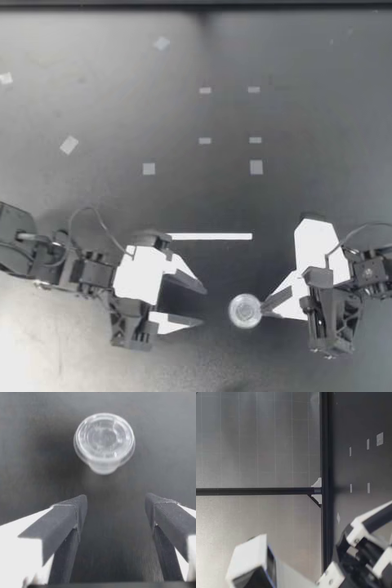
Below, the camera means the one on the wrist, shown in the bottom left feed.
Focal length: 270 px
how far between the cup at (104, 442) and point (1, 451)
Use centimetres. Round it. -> 9 cm
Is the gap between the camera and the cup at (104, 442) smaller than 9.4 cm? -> no
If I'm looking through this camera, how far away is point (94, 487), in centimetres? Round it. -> 21 cm
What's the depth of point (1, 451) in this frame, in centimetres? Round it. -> 23 cm
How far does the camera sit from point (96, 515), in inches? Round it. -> 8 in
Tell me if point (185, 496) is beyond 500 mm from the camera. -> no
